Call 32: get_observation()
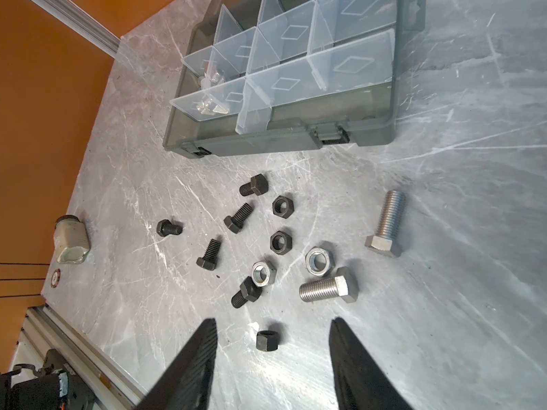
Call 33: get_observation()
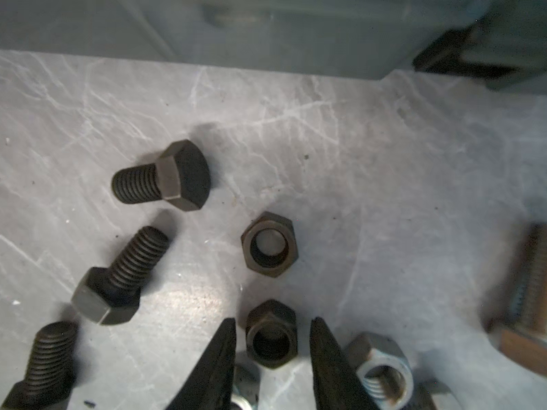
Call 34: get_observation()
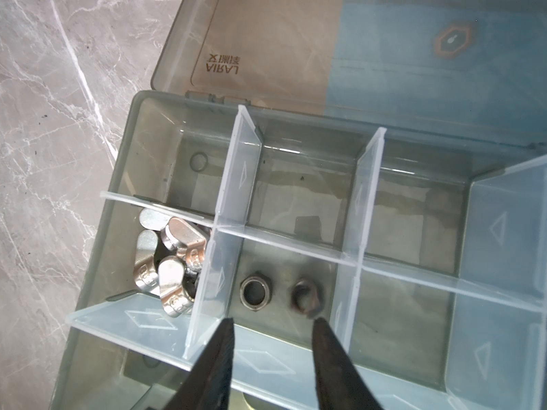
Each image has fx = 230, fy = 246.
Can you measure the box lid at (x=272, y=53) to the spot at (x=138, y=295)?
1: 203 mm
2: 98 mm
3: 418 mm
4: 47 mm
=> 1
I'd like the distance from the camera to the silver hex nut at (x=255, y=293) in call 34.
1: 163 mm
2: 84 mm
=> 1
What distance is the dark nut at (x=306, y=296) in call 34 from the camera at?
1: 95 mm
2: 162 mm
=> 2
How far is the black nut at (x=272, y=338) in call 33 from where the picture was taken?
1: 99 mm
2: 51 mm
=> 1
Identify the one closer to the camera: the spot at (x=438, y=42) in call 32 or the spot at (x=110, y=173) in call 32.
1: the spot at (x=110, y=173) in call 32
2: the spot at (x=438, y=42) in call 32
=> 2
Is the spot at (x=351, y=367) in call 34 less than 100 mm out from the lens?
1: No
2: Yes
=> 2
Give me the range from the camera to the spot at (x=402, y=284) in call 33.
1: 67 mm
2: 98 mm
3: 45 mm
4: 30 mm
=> 2
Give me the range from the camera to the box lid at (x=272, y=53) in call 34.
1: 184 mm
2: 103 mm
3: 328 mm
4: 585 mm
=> 1
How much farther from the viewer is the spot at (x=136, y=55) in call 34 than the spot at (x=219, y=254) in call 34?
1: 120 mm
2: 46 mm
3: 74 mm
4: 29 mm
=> 3
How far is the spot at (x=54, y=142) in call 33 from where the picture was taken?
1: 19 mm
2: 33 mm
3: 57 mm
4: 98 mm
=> 4
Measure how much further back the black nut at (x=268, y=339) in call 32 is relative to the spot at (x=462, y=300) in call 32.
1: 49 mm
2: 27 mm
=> 1
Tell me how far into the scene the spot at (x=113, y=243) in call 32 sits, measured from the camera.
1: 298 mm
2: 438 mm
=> 2
